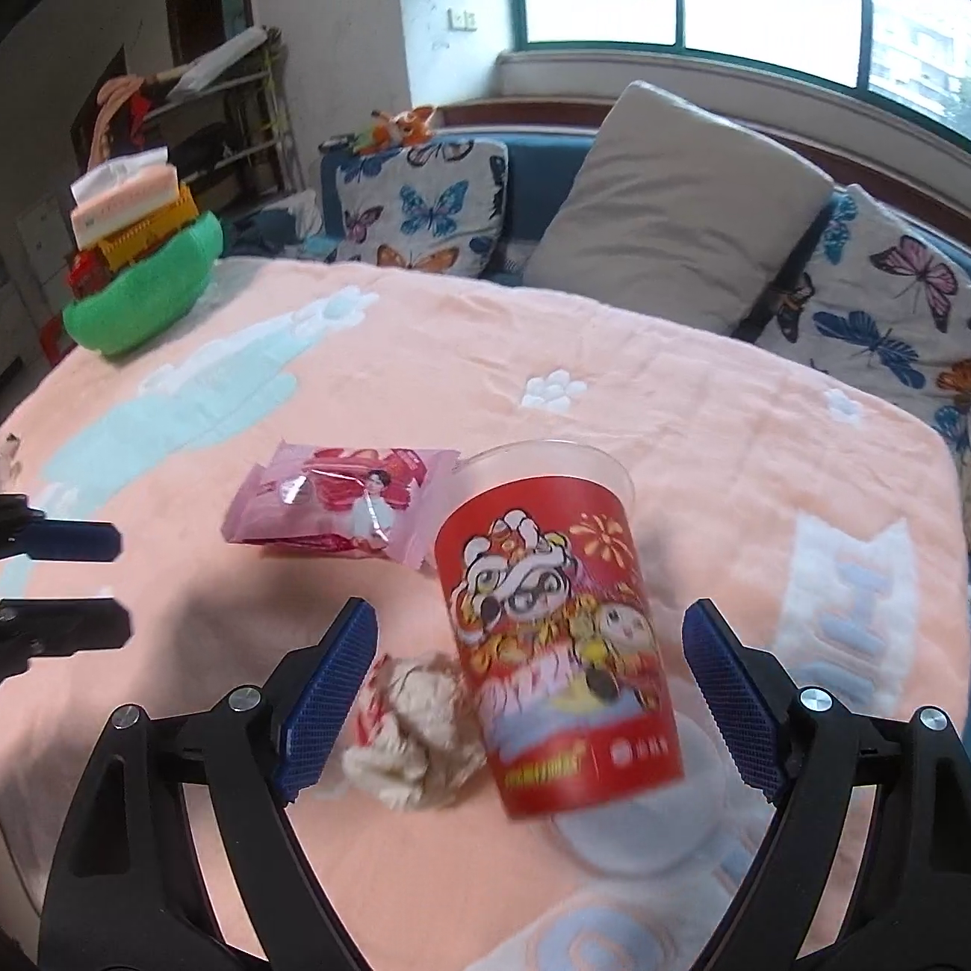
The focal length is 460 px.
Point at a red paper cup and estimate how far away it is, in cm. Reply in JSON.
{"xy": [535, 558], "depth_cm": 13.8}
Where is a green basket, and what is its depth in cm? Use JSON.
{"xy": [154, 291], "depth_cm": 36.7}
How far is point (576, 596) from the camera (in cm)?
13.0
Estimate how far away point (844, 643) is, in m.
0.186
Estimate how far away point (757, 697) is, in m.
0.074
